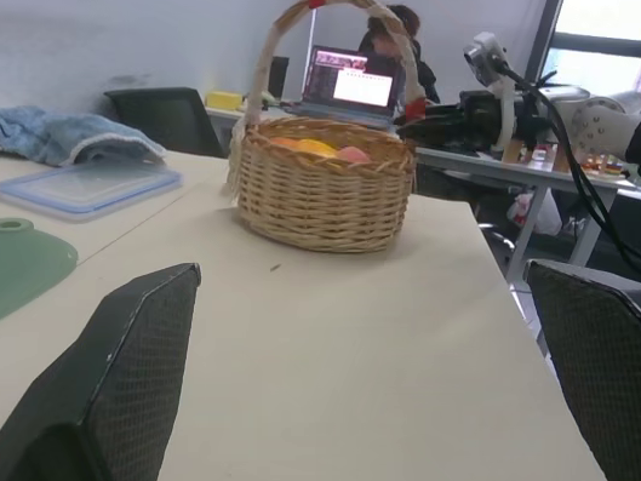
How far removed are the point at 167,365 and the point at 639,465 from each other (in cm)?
7.3

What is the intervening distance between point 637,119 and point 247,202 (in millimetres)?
407

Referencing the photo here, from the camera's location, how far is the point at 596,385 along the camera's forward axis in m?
0.078

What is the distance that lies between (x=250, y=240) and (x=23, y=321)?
249mm

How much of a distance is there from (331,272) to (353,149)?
21.6cm

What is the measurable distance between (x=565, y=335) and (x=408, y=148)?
20.03 inches

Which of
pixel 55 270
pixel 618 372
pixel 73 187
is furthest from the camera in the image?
pixel 73 187

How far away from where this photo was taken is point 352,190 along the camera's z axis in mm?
508

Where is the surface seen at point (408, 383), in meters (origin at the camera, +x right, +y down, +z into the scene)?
(0.063, 0.104, 0.349)

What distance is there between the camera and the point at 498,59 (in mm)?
489

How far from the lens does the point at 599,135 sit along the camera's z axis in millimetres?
475

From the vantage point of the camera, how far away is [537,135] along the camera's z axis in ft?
1.699

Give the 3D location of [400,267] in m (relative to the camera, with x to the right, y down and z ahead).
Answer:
(0.086, 0.029, 0.528)

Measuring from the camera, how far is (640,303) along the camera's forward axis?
73 mm

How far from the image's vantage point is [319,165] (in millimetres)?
502

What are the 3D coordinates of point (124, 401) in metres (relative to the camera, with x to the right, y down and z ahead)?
(-0.026, 0.022, 0.063)

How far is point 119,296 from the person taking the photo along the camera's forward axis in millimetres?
76

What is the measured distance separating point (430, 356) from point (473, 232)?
1.072ft

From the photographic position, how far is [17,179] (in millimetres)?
613

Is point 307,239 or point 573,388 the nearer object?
point 573,388

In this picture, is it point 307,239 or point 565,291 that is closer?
point 565,291

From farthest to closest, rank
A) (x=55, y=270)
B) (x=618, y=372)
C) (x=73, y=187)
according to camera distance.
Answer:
(x=73, y=187), (x=55, y=270), (x=618, y=372)

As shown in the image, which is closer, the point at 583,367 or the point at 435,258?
the point at 583,367
